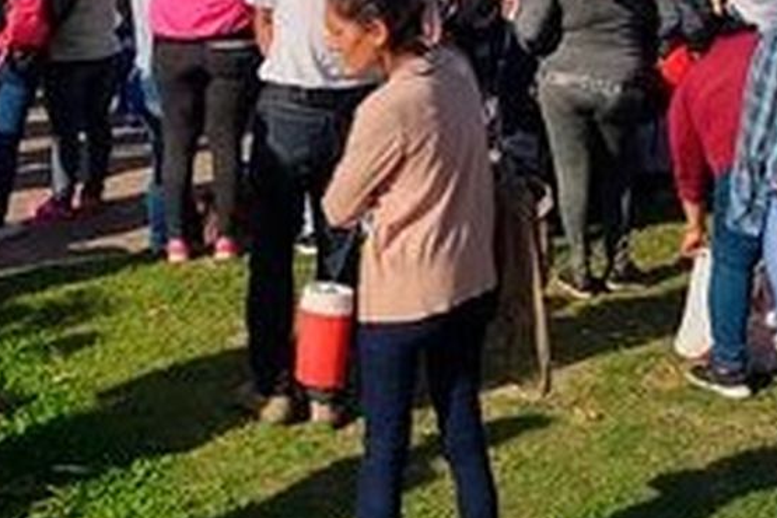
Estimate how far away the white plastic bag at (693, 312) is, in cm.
716.0
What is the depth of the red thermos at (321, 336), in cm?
627.7
